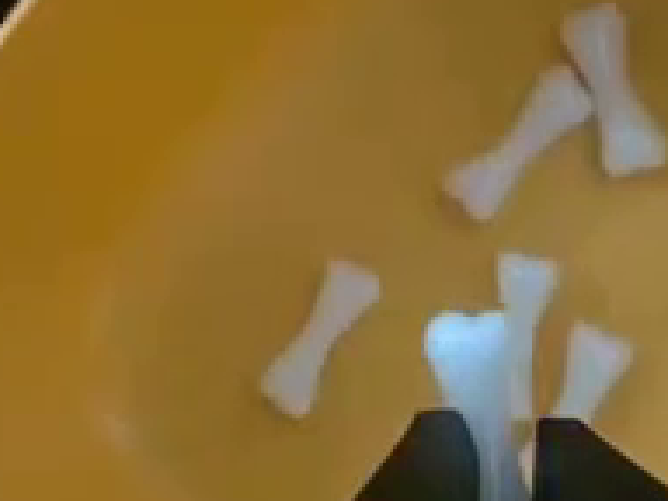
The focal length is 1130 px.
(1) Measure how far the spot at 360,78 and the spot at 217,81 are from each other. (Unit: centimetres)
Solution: About 2.2 cm.
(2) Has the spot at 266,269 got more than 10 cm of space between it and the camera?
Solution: Yes.
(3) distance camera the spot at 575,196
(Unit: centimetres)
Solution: About 16.4 cm.
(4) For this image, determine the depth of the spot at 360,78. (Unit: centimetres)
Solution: About 17.4 cm.
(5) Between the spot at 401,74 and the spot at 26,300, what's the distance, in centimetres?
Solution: About 6.7 cm.
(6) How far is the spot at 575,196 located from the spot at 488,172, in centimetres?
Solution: About 1.3 cm.
